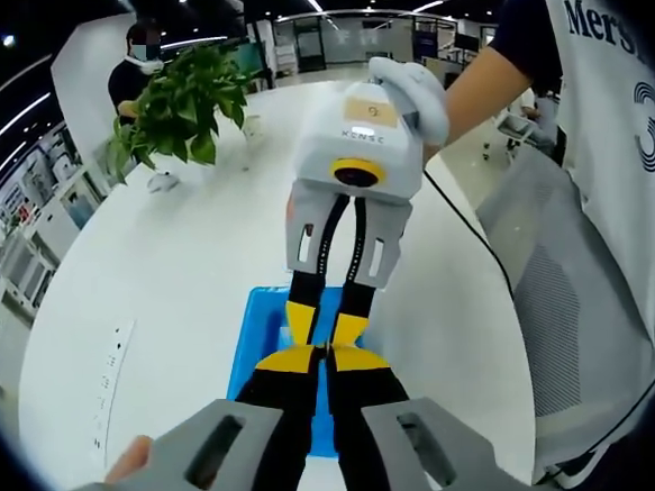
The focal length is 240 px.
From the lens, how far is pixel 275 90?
4.439 ft

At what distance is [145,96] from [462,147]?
276.9 cm

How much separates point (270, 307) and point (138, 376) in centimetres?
23.9

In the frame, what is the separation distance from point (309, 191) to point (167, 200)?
548 mm

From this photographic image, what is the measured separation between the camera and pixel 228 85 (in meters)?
0.401

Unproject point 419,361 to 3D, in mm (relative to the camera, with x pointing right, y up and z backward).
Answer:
(103, -129, -229)

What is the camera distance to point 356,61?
4.716m

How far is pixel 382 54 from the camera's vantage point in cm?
443.8

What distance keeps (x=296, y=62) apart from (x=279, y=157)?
6.279m

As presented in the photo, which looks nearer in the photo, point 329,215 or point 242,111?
point 329,215

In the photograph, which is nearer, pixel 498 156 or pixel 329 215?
pixel 329 215

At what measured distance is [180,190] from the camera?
54.2cm

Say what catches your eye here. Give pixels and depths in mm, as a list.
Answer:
- potted plant (182, 107): 336 mm
- container (251, 344): 227 mm

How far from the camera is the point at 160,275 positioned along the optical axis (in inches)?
13.71

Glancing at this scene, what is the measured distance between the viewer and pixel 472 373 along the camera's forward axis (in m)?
0.205

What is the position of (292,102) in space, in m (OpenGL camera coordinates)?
(-0.166, 0.693, -0.998)

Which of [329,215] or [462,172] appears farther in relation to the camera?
[462,172]

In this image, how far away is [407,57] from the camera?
172.55 inches
